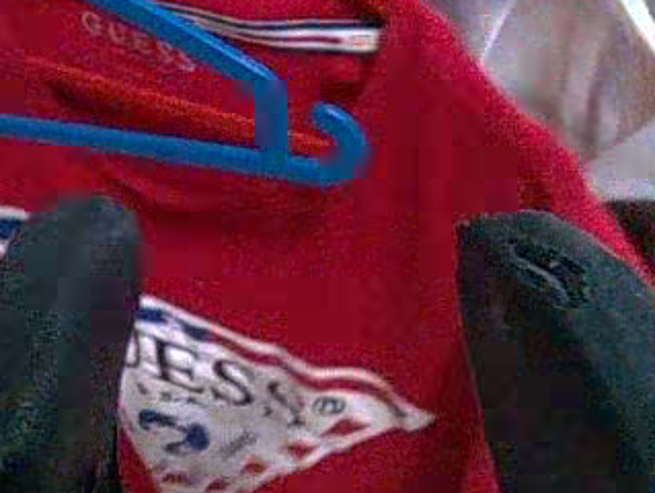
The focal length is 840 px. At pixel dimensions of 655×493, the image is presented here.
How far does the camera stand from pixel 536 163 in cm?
24.8

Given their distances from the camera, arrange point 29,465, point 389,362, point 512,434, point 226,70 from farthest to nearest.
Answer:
point 389,362, point 226,70, point 512,434, point 29,465

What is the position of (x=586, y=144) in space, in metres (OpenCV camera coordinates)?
(0.083, -0.033, 0.280)

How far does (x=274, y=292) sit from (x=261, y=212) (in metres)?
0.043

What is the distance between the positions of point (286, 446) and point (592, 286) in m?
0.352

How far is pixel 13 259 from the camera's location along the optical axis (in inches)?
3.19

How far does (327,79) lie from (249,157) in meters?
0.039

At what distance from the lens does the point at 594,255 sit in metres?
0.087

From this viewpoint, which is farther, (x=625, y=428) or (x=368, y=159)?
(x=368, y=159)

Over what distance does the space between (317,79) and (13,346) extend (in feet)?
0.703

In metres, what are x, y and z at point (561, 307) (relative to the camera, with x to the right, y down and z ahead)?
(0.021, 0.005, 0.080)

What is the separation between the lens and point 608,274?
8.3 centimetres

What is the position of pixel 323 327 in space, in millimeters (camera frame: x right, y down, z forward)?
(-3, 34, 360)

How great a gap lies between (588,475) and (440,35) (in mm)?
196

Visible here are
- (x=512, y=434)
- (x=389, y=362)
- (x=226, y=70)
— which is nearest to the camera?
(x=512, y=434)

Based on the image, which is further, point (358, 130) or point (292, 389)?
point (292, 389)

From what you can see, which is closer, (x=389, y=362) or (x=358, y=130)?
(x=358, y=130)

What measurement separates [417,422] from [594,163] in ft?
0.490

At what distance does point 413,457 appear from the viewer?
38.4 centimetres

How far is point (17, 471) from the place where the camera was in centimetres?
6.1

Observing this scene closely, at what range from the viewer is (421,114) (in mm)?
267

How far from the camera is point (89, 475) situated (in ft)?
0.251

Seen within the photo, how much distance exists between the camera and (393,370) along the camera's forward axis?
0.356m
